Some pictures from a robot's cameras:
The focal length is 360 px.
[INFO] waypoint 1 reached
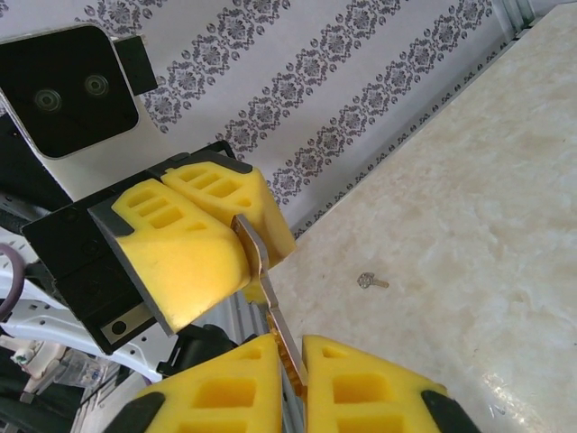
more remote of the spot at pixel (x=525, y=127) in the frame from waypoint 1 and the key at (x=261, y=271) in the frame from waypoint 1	the spot at pixel (x=525, y=127) in the frame from waypoint 1
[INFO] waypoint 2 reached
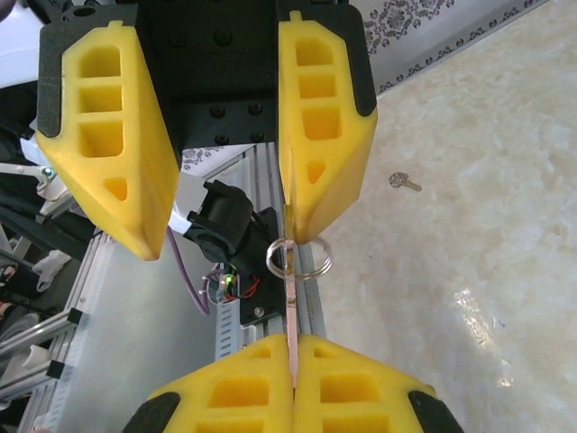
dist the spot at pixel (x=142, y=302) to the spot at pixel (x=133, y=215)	63.6 cm
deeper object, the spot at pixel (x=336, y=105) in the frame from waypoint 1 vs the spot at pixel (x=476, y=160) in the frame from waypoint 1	the spot at pixel (x=336, y=105) in the frame from waypoint 1
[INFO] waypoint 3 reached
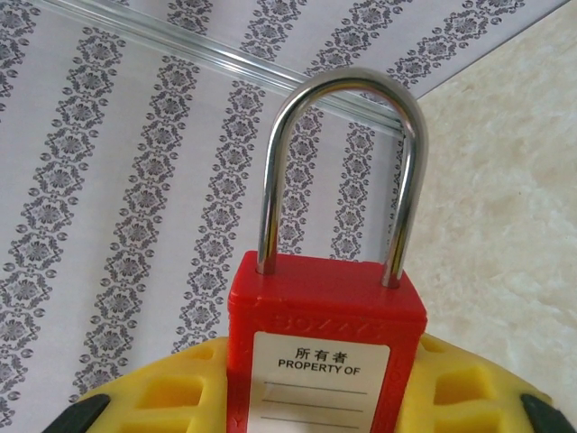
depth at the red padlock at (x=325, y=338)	6.8 cm
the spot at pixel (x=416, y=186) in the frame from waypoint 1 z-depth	56.0 cm
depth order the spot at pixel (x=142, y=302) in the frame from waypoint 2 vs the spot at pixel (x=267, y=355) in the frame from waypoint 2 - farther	the spot at pixel (x=142, y=302) in the frame from waypoint 2
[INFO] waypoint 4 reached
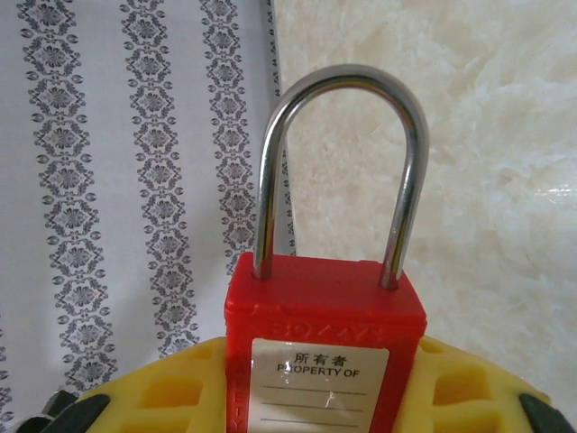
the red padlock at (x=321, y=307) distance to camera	6.5 cm
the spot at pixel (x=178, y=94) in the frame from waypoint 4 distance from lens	60.9 cm
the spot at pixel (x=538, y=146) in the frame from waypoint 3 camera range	46.2 cm
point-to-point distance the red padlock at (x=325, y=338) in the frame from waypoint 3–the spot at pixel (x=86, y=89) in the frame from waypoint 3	69.0 cm
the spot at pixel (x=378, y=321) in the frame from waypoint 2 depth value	39.0 cm
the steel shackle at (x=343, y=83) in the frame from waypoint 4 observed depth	5.8 cm
